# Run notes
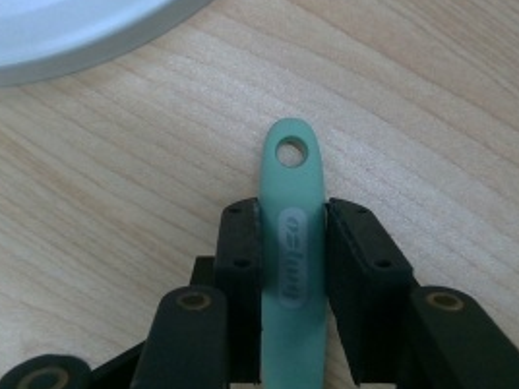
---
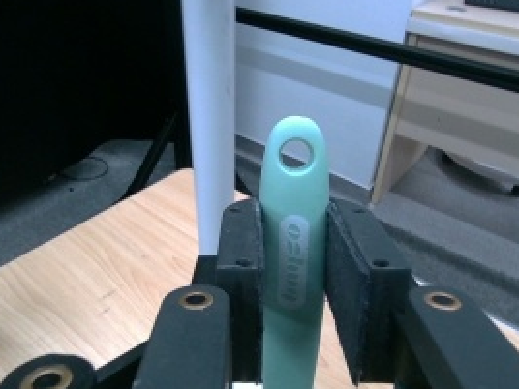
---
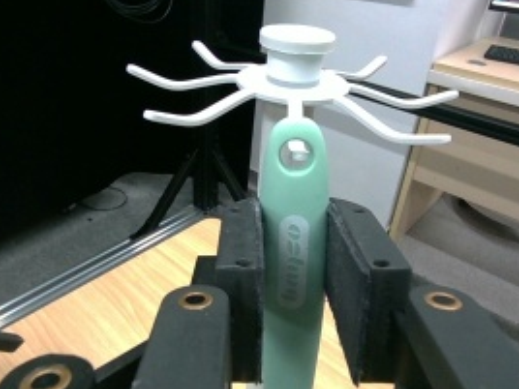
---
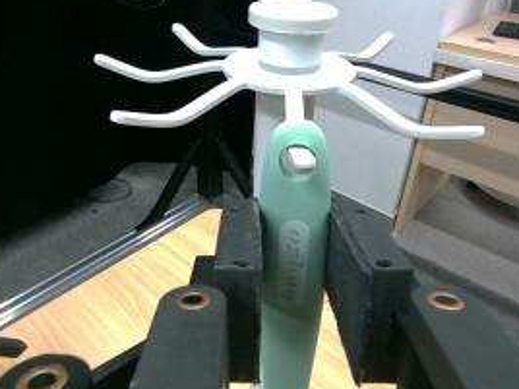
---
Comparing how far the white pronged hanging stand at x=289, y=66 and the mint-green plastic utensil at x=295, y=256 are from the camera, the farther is the white pronged hanging stand.
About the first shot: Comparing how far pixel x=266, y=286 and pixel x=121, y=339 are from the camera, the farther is pixel x=121, y=339.
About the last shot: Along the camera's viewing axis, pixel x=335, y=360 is 51.3 centimetres out.
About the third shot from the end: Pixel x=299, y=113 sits 170.5 centimetres from the camera.
